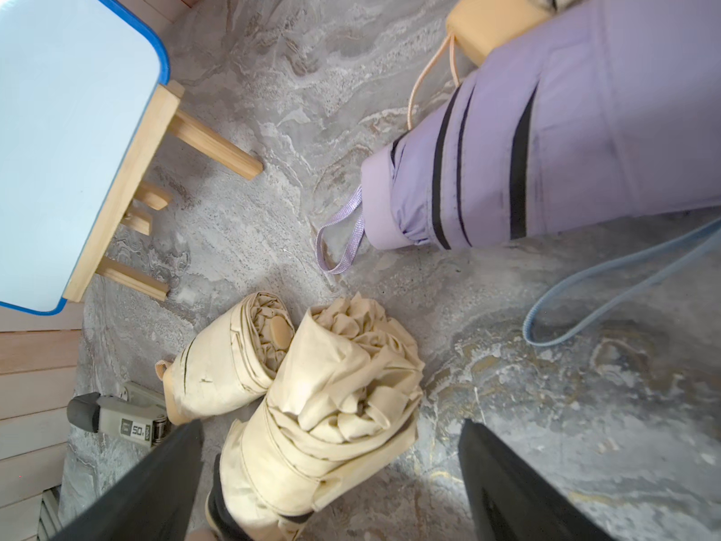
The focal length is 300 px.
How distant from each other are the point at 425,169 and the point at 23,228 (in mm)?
330

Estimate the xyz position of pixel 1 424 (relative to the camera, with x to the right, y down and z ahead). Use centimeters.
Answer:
(-59.9, 24.1, 45.2)

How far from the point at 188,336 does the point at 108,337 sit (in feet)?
0.724

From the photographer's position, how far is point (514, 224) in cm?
11.8

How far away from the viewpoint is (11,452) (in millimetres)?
464

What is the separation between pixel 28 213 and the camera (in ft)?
0.736

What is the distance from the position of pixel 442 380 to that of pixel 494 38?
0.506 ft

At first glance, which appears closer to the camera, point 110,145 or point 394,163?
point 394,163

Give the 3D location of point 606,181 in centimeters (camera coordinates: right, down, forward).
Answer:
(7.6, -2.6, 10.1)

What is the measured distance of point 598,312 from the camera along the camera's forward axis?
137 mm

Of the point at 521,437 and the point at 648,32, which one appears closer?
the point at 648,32

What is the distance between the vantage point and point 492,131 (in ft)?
0.369

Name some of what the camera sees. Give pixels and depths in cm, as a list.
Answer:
- cream folded umbrella [340, 365]: 13.1 cm

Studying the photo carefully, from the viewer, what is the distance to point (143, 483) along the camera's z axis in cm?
6.4

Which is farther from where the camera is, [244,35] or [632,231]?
[244,35]

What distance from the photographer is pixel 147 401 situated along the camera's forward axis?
32.7 cm

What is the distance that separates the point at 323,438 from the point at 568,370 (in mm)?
110

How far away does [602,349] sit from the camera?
13.5 cm
